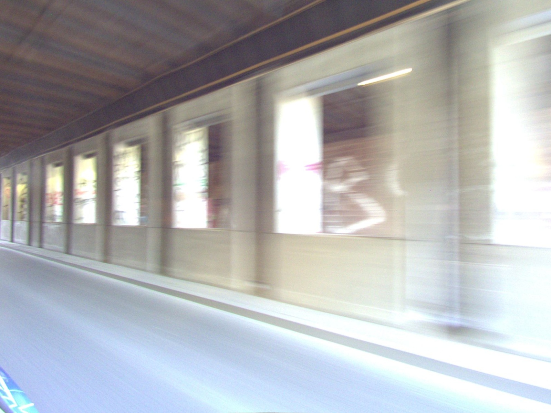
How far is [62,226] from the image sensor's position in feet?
40.5

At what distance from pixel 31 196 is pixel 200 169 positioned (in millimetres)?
12040

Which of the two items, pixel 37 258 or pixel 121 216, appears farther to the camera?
pixel 37 258

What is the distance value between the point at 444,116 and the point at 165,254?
20.9 feet

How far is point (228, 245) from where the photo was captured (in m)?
6.47

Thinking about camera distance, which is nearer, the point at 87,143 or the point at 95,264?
the point at 95,264

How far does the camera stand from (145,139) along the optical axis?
9.01m

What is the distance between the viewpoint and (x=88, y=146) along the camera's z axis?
10.9 metres

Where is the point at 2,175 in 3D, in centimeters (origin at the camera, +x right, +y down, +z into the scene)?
(-1521, -171, 1898)

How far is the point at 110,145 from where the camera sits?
10107 mm

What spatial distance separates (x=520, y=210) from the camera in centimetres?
355

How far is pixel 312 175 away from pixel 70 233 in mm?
10176

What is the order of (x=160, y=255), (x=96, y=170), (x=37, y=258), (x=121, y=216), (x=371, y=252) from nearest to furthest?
(x=371, y=252), (x=160, y=255), (x=121, y=216), (x=96, y=170), (x=37, y=258)

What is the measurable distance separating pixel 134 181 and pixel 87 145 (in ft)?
8.41

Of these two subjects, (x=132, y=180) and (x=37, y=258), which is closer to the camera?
(x=132, y=180)

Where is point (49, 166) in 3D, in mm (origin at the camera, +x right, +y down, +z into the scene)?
(-9174, -1568, 13850)

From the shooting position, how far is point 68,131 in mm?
12079

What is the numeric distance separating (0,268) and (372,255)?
10775 mm

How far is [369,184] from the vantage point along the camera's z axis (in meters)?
11.4

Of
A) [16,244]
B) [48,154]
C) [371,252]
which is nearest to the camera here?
[371,252]

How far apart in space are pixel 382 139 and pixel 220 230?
6.48 meters

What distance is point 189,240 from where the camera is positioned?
723cm

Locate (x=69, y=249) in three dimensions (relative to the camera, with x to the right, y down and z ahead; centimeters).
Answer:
(-736, 148, 1219)
